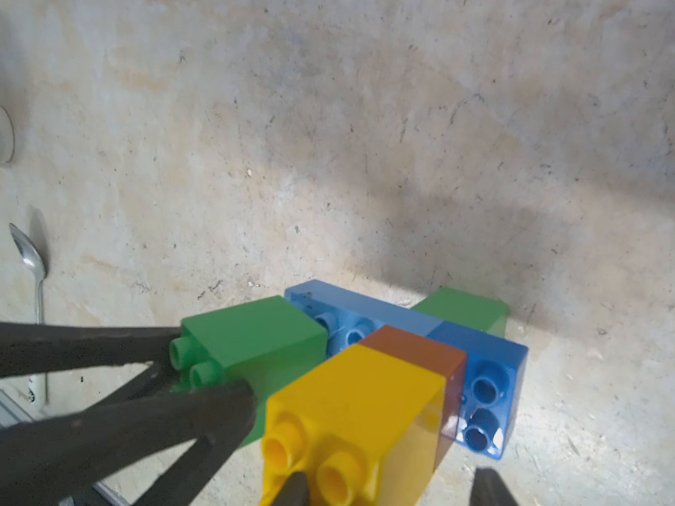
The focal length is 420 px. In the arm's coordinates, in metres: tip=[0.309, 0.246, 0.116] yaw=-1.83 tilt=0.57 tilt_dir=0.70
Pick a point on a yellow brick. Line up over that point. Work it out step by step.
Yellow brick: pixel (353, 423)
Where the gripper would land: (401, 478)
Error right in the image ~ -0.007 m
Error up in the image ~ 0.015 m
Image right, in the arm's axes = (cos(yaw), sin(yaw)) = (cos(-1.83), sin(-1.83)) = (-0.256, -0.967)
Image up, in the arm's axes = (-sin(yaw), cos(yaw)) = (0.967, -0.256)
Move = error right * image right + error up * image up = -0.007 * (-0.256, -0.967) + 0.015 * (0.967, -0.256) = (0.016, 0.003) m
New position = tip + move = (0.309, 0.246) + (0.016, 0.003) = (0.325, 0.249) m
Length of the move = sqrt(0.016**2 + 0.003**2) = 0.016 m
Lined up already (within 0.02 m)? 0.016 < 0.02, so yes
